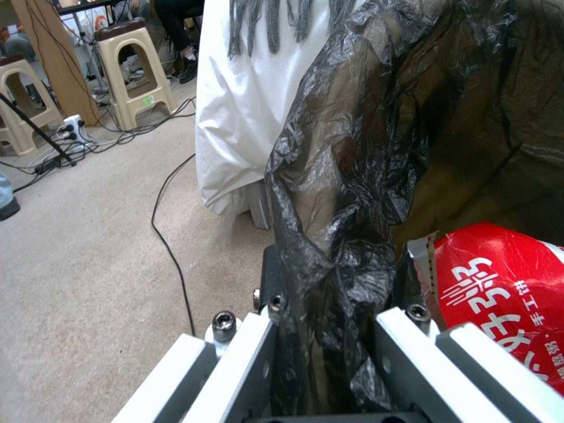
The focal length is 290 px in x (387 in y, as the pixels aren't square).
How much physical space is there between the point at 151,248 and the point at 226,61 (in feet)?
1.728

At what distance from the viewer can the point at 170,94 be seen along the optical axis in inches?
68.74

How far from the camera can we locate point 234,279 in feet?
2.444

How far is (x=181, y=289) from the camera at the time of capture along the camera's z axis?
75.7cm

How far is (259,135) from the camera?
631 mm

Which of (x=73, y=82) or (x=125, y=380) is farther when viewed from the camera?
(x=73, y=82)

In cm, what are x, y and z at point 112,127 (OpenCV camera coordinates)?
(-105.5, -39.5, 176.8)

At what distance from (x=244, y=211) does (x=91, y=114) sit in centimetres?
156.9

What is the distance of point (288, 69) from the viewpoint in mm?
534

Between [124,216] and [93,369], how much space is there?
1.677 ft

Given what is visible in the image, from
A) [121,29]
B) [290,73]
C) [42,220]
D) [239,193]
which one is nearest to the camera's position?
[290,73]

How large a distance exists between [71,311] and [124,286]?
0.143 meters

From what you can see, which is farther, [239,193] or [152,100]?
[152,100]

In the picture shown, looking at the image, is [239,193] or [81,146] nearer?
[239,193]

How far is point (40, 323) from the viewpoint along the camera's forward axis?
2.523ft

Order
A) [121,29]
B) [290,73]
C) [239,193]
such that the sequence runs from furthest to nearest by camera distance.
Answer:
1. [121,29]
2. [239,193]
3. [290,73]

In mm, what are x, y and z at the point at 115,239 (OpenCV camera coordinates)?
(-567, 71, 967)

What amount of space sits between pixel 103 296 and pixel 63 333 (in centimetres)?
10.7

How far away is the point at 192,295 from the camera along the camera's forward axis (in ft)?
2.415

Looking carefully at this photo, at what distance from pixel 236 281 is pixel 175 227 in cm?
33.5

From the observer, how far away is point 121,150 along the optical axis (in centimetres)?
149.6

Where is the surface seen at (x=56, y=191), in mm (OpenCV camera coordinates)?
(-1042, -71, 1309)

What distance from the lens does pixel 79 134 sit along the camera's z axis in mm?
1631
